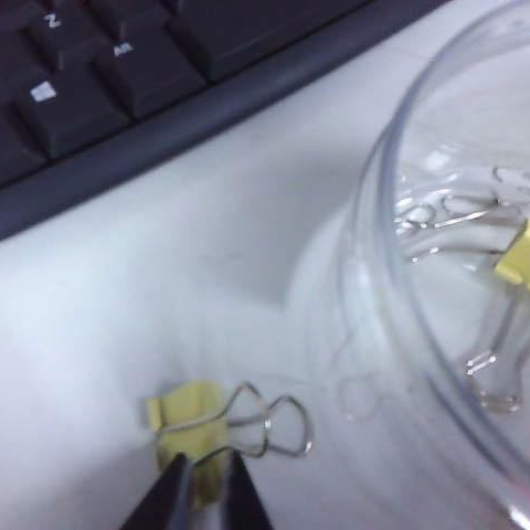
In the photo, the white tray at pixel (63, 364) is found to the left of the gripper.
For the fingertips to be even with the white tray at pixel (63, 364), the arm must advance 3 cm.
